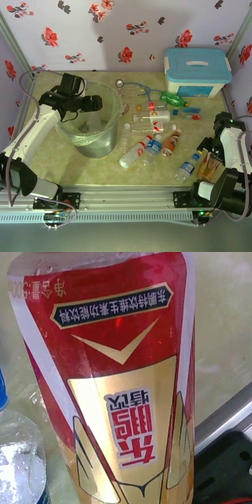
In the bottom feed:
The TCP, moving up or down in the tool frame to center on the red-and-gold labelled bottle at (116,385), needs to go 1.5 centimeters up.
